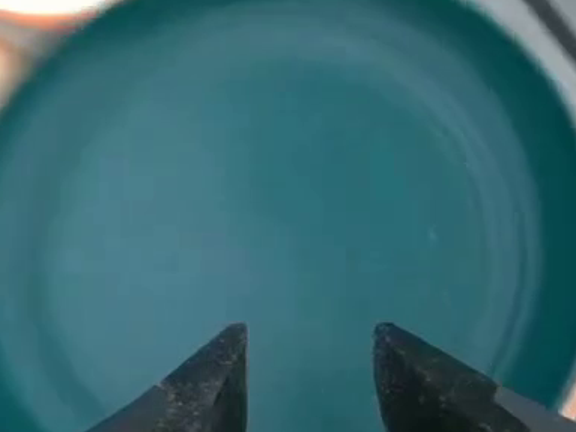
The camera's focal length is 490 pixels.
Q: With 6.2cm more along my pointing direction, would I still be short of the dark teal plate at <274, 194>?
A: Yep
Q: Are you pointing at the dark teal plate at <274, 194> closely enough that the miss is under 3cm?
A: Yep
